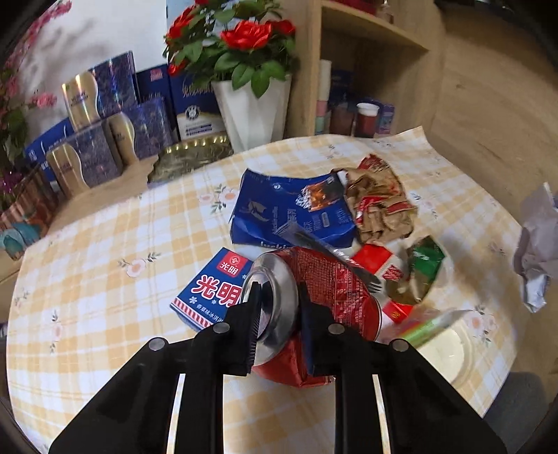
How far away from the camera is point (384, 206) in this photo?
19.7cm

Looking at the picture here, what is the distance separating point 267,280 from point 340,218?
0.527 feet

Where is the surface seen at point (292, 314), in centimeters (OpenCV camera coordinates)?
(0.7, 3.9, 9.7)

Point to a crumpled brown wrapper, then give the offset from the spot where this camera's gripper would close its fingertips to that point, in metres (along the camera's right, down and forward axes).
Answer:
[380,203], offset (0.104, -0.064, 0.068)

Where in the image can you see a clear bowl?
(443, 335)

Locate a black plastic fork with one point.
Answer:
[335,255]

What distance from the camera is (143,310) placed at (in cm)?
19.1

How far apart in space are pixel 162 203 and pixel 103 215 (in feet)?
0.442

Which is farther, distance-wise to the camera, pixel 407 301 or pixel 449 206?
pixel 449 206

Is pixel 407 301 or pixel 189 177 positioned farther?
pixel 189 177

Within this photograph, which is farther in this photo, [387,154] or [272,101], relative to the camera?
[387,154]

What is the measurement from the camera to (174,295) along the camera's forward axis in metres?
0.207

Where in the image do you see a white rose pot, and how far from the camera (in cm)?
(251, 108), 37.5 cm

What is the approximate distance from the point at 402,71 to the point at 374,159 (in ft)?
1.775

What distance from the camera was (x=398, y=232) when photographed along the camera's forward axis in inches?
8.46

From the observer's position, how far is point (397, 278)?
19.5 centimetres

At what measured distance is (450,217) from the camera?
0.303 meters

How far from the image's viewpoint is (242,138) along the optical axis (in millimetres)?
437

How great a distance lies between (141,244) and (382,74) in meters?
0.872

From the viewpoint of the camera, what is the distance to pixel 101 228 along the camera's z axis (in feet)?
0.906

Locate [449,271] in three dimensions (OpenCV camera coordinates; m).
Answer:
(0.180, 0.041, 0.168)

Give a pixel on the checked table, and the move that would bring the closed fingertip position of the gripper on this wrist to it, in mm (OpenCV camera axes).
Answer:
(105, 279), offset (-228, 28, 81)

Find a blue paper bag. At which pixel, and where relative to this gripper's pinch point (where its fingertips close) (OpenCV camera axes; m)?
(289,210), offset (0.017, -0.064, 0.150)
